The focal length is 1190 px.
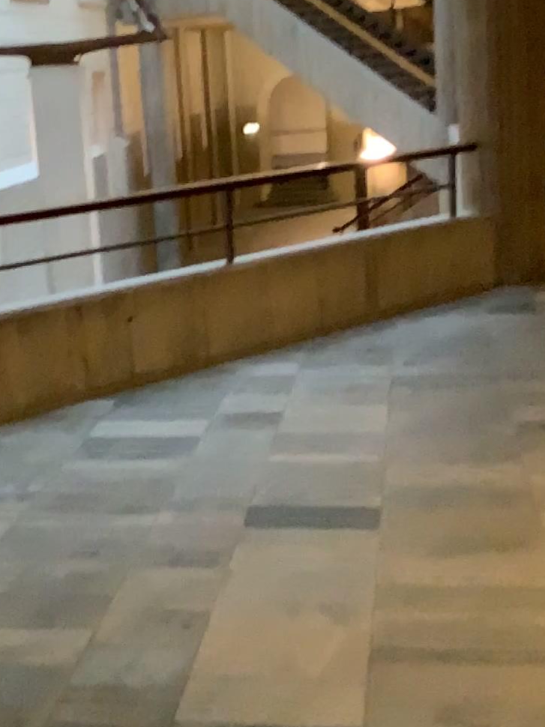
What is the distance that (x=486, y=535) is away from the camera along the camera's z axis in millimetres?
3847

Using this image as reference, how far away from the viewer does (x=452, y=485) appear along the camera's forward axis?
427 cm

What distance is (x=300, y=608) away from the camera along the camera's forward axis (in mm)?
3418

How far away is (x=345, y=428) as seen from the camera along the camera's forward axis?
16.1ft

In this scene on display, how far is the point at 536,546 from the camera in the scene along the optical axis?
12.3 ft

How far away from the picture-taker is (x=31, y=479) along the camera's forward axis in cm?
454

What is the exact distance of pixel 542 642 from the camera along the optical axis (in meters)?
3.17

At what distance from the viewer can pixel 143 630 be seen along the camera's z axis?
3.32 m
